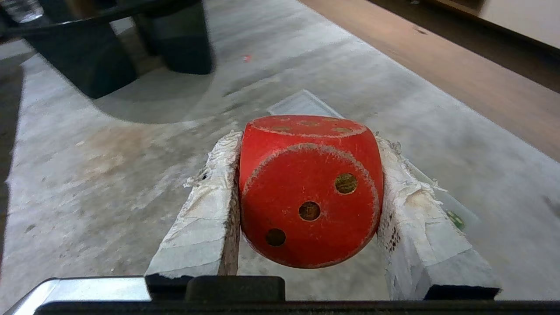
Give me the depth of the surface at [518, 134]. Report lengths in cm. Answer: 91.8 centimetres
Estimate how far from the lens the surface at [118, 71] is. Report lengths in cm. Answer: 122.5 centimetres
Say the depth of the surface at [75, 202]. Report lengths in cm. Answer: 89.6 centimetres
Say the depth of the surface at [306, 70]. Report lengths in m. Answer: 1.229 metres
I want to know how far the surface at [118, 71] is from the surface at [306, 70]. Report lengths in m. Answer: 0.824 metres
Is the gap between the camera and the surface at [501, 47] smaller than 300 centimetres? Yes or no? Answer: Yes
